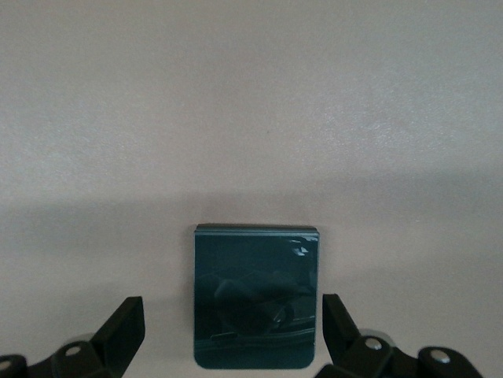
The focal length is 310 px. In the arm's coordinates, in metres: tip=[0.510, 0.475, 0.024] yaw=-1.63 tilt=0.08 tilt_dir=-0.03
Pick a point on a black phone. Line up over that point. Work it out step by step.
Black phone: pixel (255, 294)
Where the gripper would land: (233, 297)
Gap right in the picture ≈ 0.012 m
Gap up in the picture ≈ 0.002 m
Picture right, in the arm's axes = (cos(yaw), sin(yaw)) = (cos(-1.63), sin(-1.63)) = (-0.059, -0.998)
Picture up, in the arm's axes = (-sin(yaw), cos(yaw)) = (0.998, -0.059)
Move = gap right × picture right + gap up × picture up = 0.012 × (-0.059, -0.998) + 0.002 × (0.998, -0.059) = (0.001, -0.012) m
Goal = tip + move = (0.510, 0.475) + (0.001, -0.012) = (0.511, 0.463) m
Distance to move = √(0.001² + (-0.012)²) = 0.012 m
Already lined up (within 0.02 m)? 0.012 < 0.02, so yes
